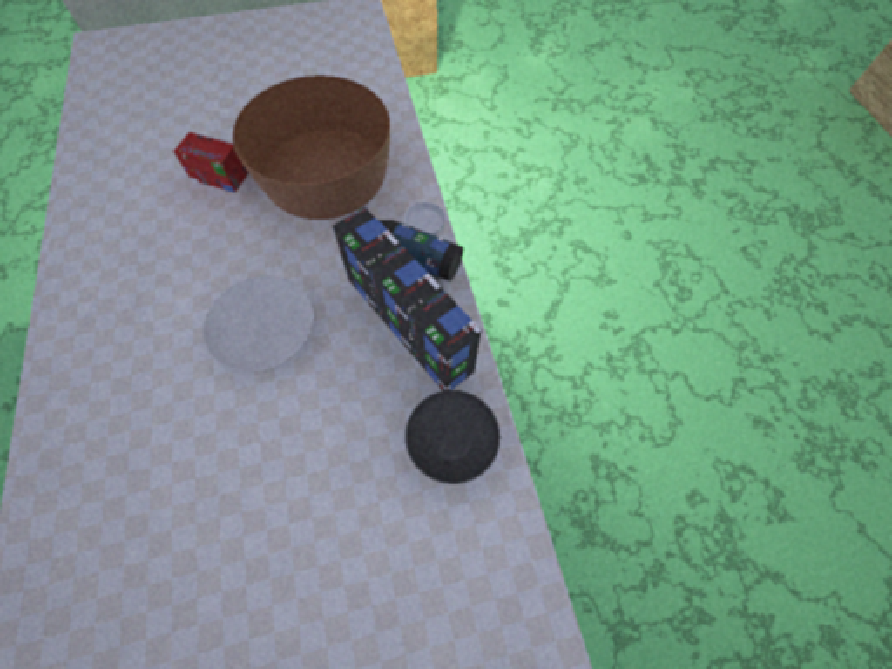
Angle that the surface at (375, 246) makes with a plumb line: 90°
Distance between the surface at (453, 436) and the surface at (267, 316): 28.6 centimeters
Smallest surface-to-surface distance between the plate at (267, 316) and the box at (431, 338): 5.8 centimeters
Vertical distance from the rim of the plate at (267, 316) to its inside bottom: 0.9 centimeters
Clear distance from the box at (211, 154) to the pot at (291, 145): 1.1 centimeters
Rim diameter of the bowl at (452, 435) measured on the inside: 10.1 centimeters
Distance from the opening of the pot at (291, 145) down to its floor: 8.4 centimeters
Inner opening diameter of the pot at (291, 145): 21.2 centimeters
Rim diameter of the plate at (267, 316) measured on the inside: 13.3 centimeters
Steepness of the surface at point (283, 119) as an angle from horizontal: 79°
